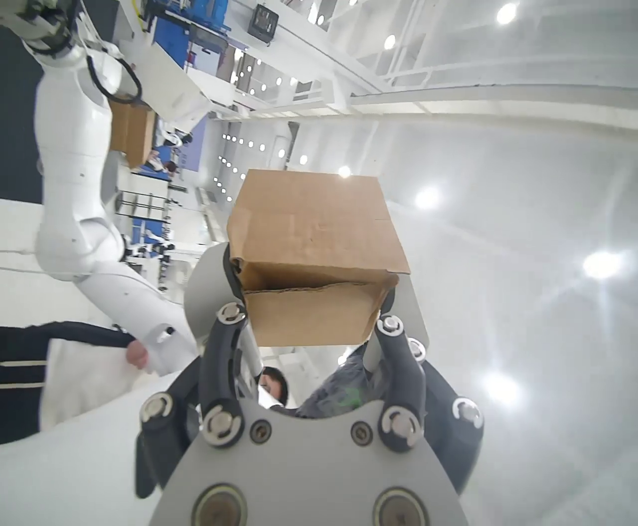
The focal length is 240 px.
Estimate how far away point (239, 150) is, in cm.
847.7
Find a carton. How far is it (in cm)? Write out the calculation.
Pixel: (314, 248)
Opposite edges: (229, 258), (405, 255)
Apparent span = sqrt((405 - 229)^2 + (258 - 255)^2) = 176 px
Actual span: about 7.4 cm
Depth = focal length * actual span / apparent span = 240 * 7.4 / 176 = 10.1 cm
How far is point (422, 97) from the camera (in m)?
5.269
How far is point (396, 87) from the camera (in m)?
6.316
